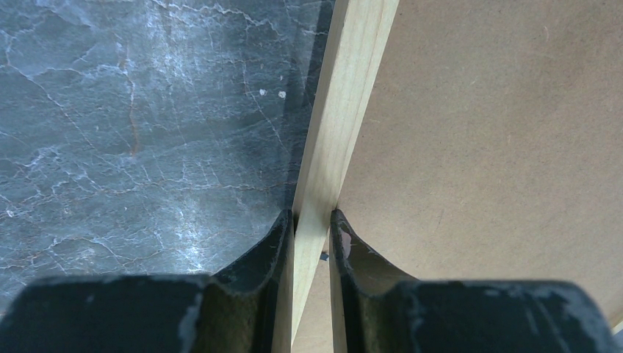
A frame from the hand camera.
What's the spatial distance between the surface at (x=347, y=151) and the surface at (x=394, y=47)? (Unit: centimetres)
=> It's about 4.0 cm.
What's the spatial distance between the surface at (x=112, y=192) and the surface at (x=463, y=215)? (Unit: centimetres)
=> It's about 17.1 cm.
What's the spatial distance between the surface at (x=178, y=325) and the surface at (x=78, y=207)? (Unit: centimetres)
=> It's about 13.4 cm.
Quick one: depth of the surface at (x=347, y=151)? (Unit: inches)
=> 4.8 in from the camera.
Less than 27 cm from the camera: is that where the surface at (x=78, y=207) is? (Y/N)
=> Y
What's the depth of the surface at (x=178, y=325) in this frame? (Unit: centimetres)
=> I'd estimate 3.1 cm.
